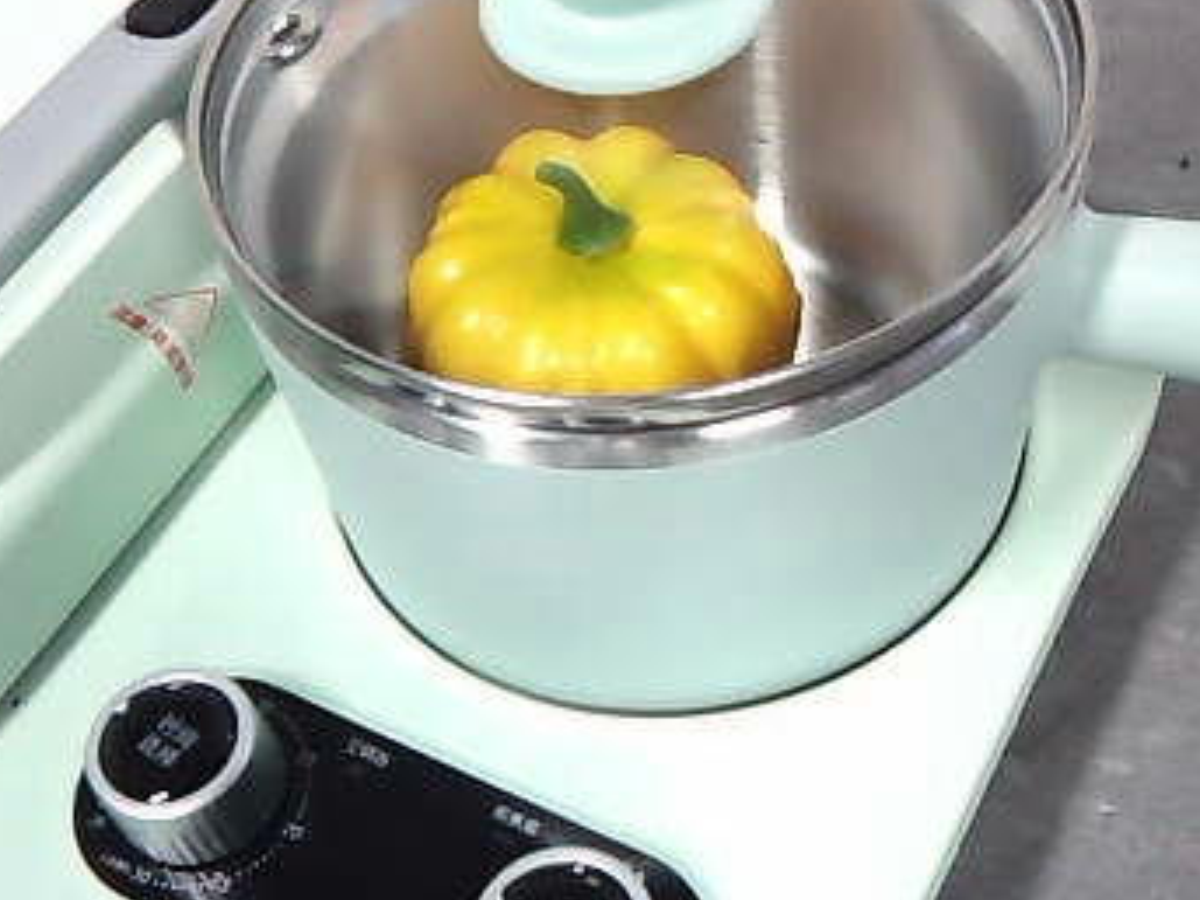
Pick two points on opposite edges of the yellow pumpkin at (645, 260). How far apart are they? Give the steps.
Physical size ≈ 7.5 cm
Edges: (411, 260), (785, 260)
Size in the image = 785 − 411 = 374 px
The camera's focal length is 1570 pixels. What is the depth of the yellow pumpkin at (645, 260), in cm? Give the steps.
Distance from the camera = focal length × physical size / size in the image = 1570 × 7.5 / 374 = 31.5 cm
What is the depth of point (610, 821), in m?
0.301
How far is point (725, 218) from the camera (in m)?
0.316
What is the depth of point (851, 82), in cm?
30.6
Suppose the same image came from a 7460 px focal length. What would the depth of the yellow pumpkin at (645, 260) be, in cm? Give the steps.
Distance from the camera = focal length × physical size / size in the image = 7460 × 7.5 / 374 = 149.6 cm
